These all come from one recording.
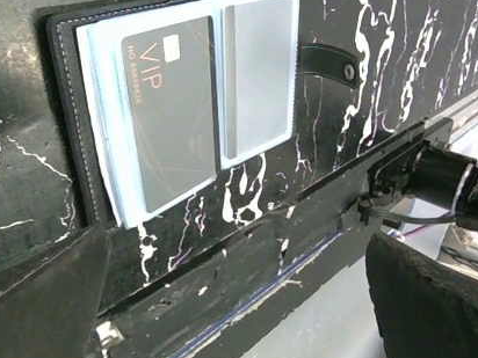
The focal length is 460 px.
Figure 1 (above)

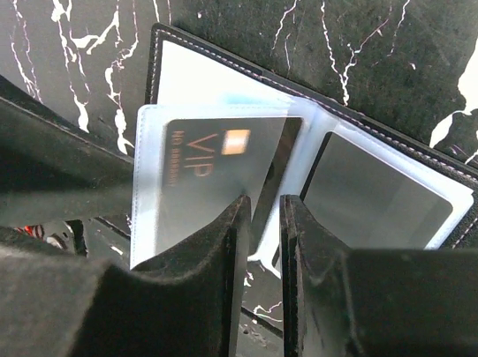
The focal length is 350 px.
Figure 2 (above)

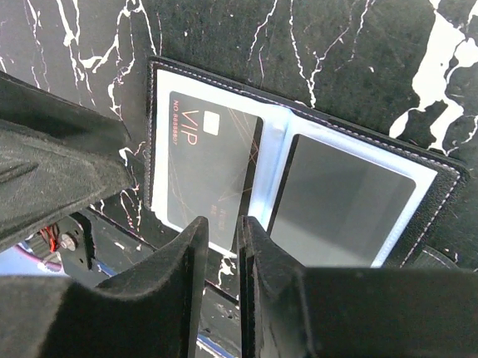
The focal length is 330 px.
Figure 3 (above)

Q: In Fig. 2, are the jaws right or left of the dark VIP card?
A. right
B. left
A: A
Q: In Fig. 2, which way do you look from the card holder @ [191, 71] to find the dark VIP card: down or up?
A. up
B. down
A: B
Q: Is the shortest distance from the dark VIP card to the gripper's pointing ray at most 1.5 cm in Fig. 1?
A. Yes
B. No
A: B
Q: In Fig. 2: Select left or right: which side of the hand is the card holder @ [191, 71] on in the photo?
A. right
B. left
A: B
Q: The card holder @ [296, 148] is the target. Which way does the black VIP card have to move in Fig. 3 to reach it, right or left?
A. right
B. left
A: A
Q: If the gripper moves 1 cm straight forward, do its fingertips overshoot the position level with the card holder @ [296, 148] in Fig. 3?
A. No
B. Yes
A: A
